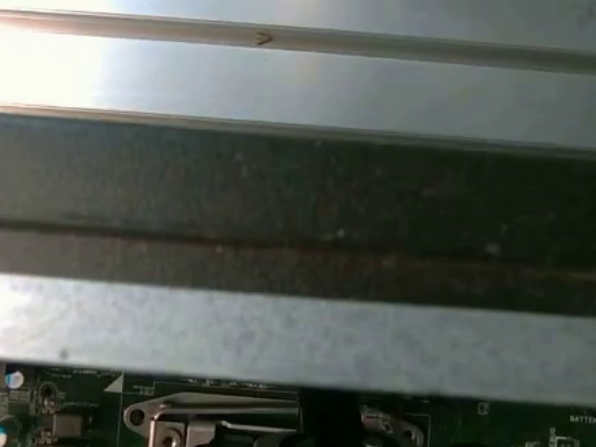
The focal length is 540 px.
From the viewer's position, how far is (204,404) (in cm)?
18.6

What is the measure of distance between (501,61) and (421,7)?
3.9 centimetres

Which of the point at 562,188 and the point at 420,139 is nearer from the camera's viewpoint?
the point at 562,188

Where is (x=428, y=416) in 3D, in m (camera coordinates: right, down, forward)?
(0.045, 0.067, 0.190)

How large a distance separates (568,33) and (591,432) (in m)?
0.153

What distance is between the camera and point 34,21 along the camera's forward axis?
0.701 ft

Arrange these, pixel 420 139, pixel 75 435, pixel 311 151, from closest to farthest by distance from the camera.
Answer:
pixel 311 151, pixel 75 435, pixel 420 139

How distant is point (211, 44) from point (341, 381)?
19.8cm

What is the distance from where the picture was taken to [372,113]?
215 millimetres

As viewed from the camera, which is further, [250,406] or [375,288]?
[250,406]

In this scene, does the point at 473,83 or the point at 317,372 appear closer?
the point at 317,372

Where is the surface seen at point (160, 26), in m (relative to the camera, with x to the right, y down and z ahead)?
(-0.056, -0.080, 0.215)

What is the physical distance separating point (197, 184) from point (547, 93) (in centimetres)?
21.2

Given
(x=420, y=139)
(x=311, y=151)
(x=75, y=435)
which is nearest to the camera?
(x=311, y=151)

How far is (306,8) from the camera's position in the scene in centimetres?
21.6

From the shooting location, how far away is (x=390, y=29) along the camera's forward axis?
0.216 metres

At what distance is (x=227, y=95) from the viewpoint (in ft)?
0.705

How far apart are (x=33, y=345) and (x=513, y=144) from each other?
0.207 meters

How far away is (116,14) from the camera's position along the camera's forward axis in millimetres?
214

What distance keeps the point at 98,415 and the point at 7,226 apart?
167 mm

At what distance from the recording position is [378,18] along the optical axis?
0.216m

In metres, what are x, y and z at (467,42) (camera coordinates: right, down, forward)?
(0.069, -0.073, 0.216)

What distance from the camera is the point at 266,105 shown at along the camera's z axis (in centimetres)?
21.5
